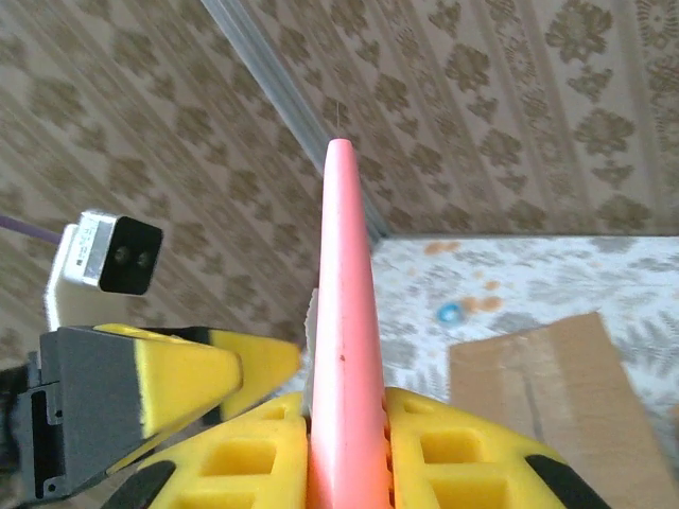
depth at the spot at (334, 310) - 3.2 in
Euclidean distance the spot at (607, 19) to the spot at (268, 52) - 21.2 in
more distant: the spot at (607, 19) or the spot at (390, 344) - The spot at (390, 344)
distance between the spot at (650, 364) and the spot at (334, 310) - 20.2 in
